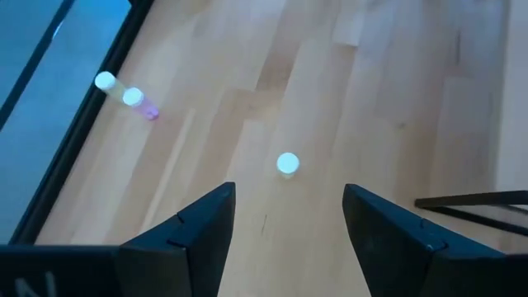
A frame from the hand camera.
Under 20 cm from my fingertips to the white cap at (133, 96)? No
